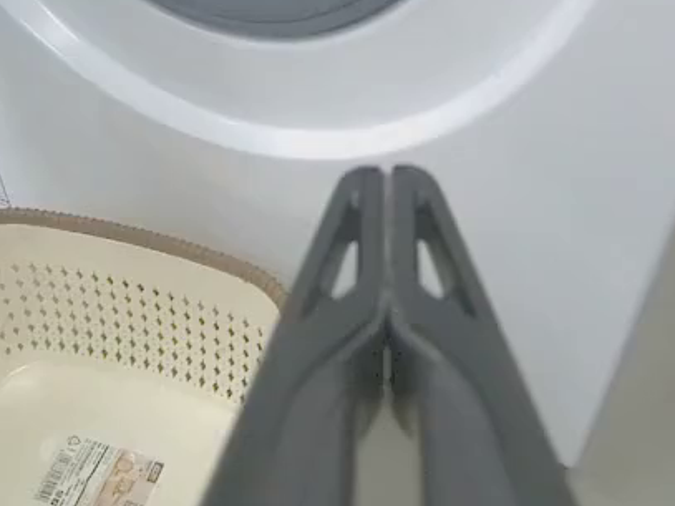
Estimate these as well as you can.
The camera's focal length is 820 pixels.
(1) Give the depth of the spot at pixel column 529, row 218 relative to the camera.
Solution: 47.3 centimeters.
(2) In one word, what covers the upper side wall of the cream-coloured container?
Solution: Holes
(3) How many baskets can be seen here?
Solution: Just one
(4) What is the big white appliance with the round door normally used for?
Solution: It is normally used for washing or drying clothes.
(5) Between the machine at column 340, row 100 and the spot at pixel column 92, row 476, which is further from where the shot was taken?
Solution: The spot at pixel column 92, row 476.
